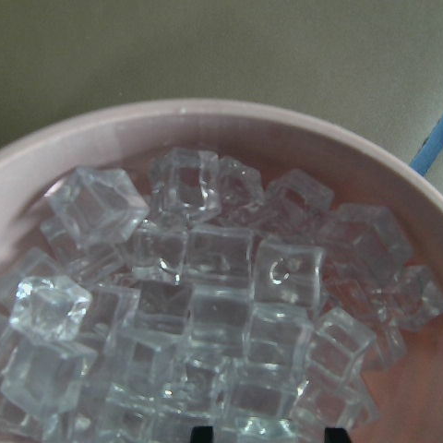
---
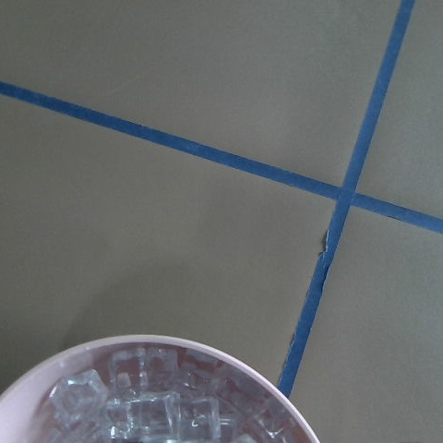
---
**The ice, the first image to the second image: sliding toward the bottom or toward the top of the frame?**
toward the bottom

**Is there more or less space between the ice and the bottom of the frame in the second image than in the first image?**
less

